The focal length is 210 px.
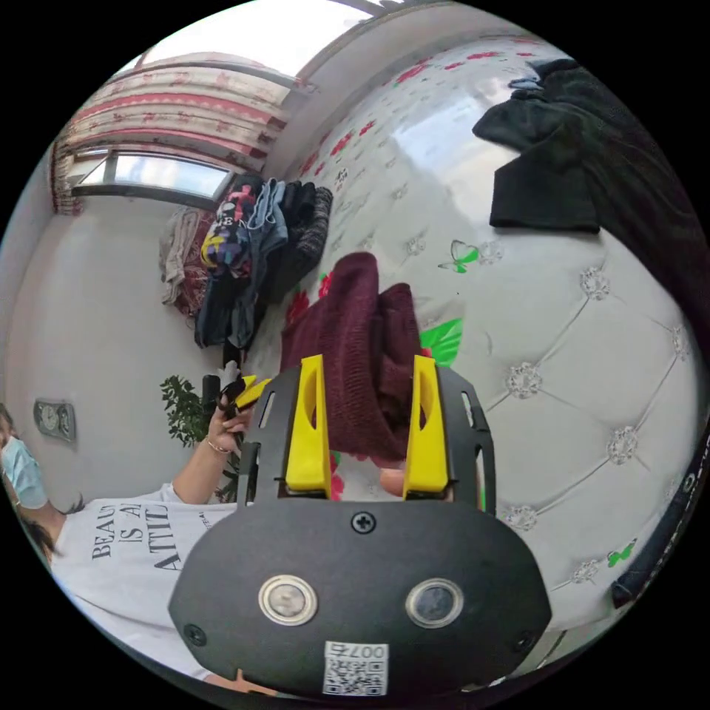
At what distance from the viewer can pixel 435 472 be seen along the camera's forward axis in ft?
0.196

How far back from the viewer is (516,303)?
194mm

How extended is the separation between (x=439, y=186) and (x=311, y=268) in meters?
0.428

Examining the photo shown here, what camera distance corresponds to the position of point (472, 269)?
9.50 inches

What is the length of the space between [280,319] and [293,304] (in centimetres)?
11.2

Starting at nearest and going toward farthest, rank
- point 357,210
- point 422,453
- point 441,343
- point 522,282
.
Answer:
point 422,453 → point 522,282 → point 441,343 → point 357,210

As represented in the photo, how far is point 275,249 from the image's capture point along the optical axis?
55.4 centimetres

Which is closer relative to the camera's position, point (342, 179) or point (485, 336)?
point (485, 336)

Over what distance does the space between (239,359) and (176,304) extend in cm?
96.3

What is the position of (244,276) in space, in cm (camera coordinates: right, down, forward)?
(-35.4, -27.8, 60.7)

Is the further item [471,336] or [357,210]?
[357,210]

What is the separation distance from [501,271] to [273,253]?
0.595 m

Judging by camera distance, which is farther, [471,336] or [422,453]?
[471,336]

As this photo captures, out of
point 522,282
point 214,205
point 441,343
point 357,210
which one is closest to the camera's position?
point 522,282

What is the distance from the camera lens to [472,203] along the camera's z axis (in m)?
0.239

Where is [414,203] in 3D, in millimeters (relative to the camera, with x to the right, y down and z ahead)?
(123, -309, 333)

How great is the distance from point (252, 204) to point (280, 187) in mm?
112

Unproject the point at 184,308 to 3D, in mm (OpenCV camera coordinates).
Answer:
(-1442, -459, 1435)

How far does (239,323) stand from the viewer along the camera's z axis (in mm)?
914

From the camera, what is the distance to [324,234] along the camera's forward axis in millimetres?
578

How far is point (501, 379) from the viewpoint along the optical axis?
20.0 cm

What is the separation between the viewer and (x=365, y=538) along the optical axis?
0.131 feet

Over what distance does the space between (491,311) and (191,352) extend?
2023mm
